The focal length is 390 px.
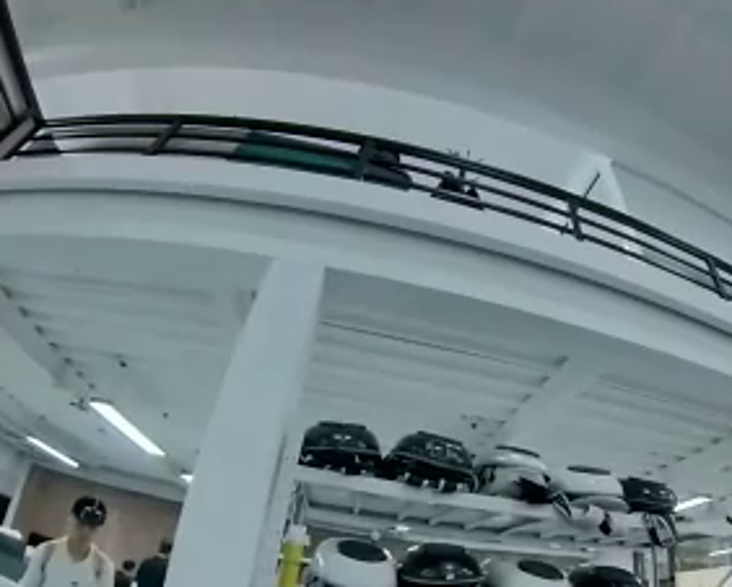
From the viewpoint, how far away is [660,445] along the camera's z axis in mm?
2727

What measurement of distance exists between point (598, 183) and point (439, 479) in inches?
149.19

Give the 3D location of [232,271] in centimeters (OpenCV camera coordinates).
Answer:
(-58.3, -11.1, 177.3)

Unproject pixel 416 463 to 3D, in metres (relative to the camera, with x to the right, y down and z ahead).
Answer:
(0.158, 0.547, 1.187)

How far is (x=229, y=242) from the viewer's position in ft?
5.542

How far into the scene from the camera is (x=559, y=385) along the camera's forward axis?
2231 mm

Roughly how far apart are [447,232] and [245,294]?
100.2cm

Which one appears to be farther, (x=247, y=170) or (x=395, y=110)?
(x=395, y=110)

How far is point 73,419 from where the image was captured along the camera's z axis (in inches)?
184.30

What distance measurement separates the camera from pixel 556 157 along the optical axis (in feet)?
12.911

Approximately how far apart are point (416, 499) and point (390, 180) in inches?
75.57

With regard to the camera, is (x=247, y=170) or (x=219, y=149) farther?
(x=219, y=149)

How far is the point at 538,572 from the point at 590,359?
1.120 metres

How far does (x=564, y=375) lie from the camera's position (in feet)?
7.149

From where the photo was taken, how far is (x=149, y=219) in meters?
1.771

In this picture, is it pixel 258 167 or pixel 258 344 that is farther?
pixel 258 167

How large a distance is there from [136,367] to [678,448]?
4.909 metres

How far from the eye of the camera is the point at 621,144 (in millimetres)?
3464

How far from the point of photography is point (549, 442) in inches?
118.86

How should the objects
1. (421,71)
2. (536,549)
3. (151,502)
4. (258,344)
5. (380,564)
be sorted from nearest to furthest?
(380,564) → (258,344) → (536,549) → (421,71) → (151,502)

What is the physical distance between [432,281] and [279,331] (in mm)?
645

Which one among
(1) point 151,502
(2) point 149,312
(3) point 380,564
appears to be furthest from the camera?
(1) point 151,502

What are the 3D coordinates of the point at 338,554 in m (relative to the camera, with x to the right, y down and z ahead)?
(-0.112, 0.821, 1.078)
